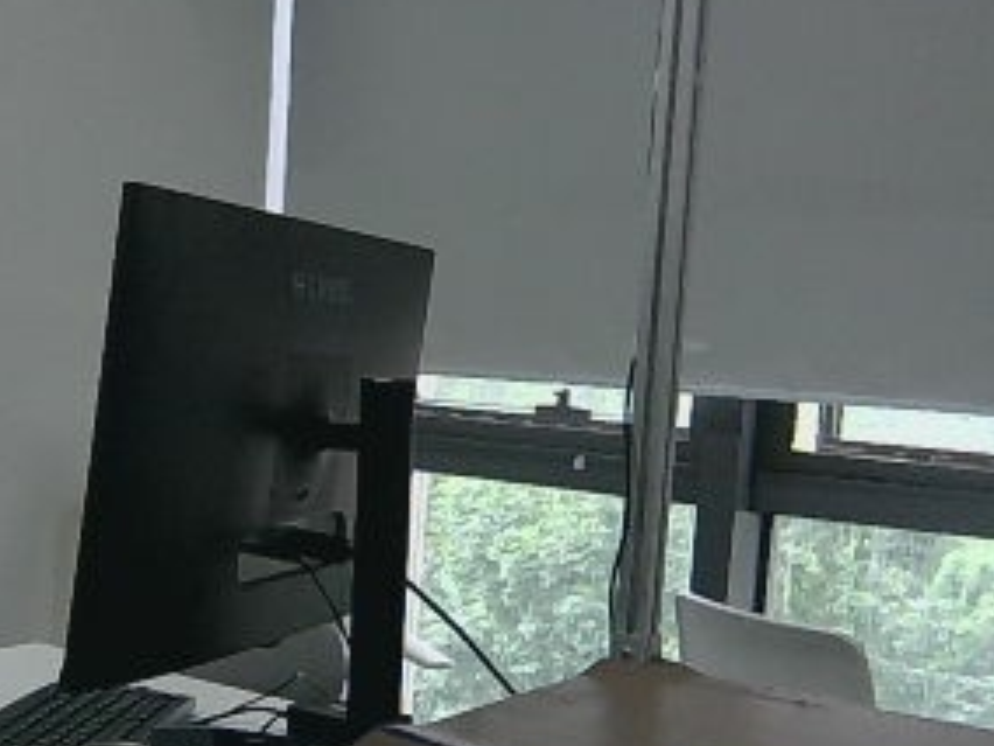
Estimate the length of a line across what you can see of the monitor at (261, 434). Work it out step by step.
True span ≈ 31.4 cm
Opposite edges: (234, 654), (289, 220)
Apparent span = √((289 - 234)² + (654 - 220)²) = 437 px
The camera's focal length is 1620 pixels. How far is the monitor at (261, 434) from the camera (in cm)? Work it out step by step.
Depth = focal length · true span / apparent span = 1620 · 31.4 / 437 = 116.4 cm
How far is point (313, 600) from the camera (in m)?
1.266
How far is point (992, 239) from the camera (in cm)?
238.5
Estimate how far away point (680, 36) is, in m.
1.340
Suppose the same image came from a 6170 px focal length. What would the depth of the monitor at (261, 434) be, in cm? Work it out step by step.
Depth = focal length · true span / apparent span = 6170 · 31.4 / 437 = 443.3 cm
